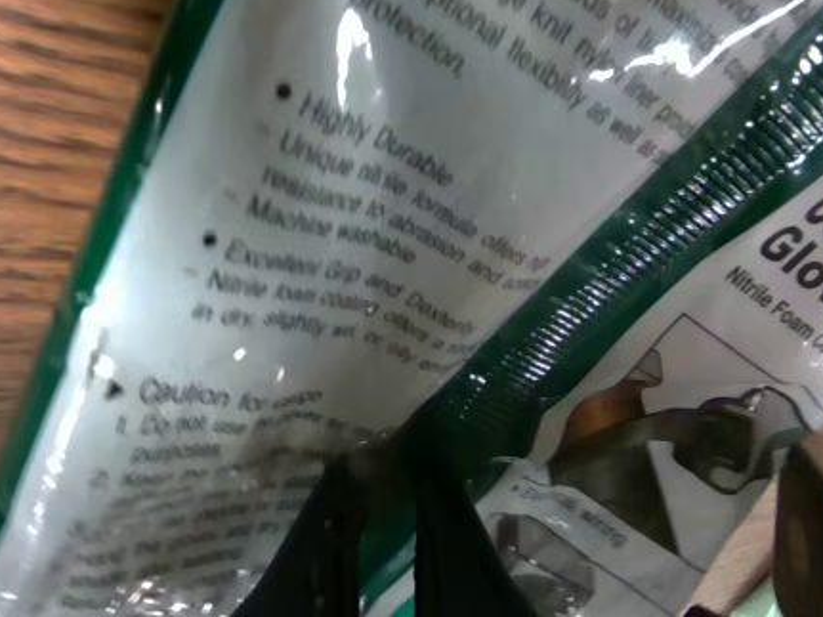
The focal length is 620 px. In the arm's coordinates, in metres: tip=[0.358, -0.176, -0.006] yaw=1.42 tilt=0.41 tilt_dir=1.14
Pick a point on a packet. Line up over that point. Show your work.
Packet: pixel (430, 90)
Going straight down, the gripper lands at: (359, 454)
Offset right in the image ~ 0.010 m
Offset up in the image ~ 0.058 m
Image right, in the arm's axes = (cos(yaw), sin(yaw)) = (cos(1.42), sin(1.42)) = (0.150, 0.989)
Image up, in the arm's axes = (-sin(yaw), cos(yaw)) = (-0.989, 0.150)
Move = offset right * image right + offset up * image up = 0.010 * (0.150, 0.989) + 0.058 * (-0.989, 0.150) = (-0.056, 0.019) m
New position = tip + move = (0.358, -0.176) + (-0.056, 0.019) = (0.302, -0.157) m
Length of the move = sqrt((-0.056)**2 + 0.019**2) = 0.059 m
Already lined up (within 0.02 m)? 0.059 >= 0.02, so no
